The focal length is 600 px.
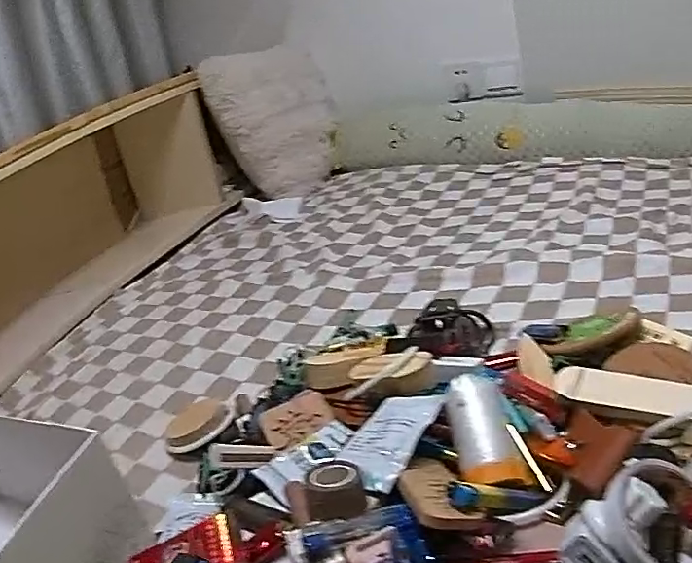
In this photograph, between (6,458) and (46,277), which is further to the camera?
(46,277)

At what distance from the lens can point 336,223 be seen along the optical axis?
1023mm

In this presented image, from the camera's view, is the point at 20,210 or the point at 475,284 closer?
the point at 475,284

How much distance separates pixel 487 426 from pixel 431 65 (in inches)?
40.76

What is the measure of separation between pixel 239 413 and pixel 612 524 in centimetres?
39.8

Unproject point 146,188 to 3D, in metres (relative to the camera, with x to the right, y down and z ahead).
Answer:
(-0.453, -0.218, 1.299)

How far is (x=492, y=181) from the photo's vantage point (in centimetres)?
102.3

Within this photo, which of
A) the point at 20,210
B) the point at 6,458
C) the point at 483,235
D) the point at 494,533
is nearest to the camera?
the point at 494,533

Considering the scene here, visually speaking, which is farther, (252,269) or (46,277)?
(46,277)

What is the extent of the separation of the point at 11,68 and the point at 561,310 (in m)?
1.167

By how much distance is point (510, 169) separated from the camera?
41.77 inches

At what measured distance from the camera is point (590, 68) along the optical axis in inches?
43.91

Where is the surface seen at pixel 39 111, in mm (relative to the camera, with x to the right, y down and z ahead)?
(-679, -387, 1157)

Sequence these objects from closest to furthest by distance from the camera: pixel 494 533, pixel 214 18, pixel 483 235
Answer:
pixel 494 533, pixel 483 235, pixel 214 18

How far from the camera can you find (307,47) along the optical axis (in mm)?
1370

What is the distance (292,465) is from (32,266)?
2.845 feet

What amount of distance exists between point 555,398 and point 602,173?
64.3cm

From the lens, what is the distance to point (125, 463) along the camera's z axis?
580 mm

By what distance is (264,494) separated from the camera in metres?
0.465

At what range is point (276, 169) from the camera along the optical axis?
1176 millimetres

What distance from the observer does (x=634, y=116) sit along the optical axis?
1.019m

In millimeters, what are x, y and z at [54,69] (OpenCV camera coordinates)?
(-665, -488, 1179)

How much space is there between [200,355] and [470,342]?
35.4 cm
